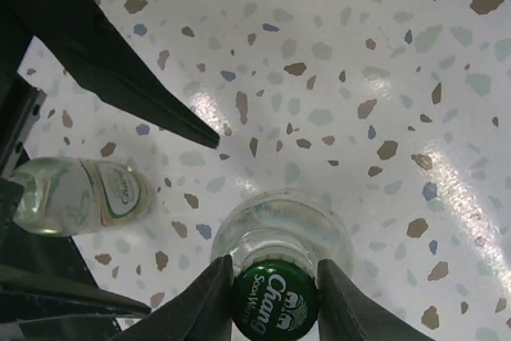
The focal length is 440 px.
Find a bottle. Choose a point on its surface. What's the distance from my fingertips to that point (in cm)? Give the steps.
Where the fingertips would meet: pixel (275, 267), depth ~ 14.9 cm
Bottle: pixel (75, 196), depth ~ 33.2 cm
Forward = object depth - fingertip depth = 33.2 - 14.9 = 18.3 cm
Right of the fingertips ~ -15.5 cm
Down from the fingertips ~ -3.2 cm
Total distance = sqrt(forward**2 + right**2 + down**2) = sqrt(18.3**2 + (-15.5)**2 + (-3.2)**2) = 24.2 cm
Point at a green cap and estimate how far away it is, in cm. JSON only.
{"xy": [274, 293], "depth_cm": 12.7}
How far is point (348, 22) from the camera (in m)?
0.379
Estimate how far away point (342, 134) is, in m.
0.384
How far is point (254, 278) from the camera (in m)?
0.120
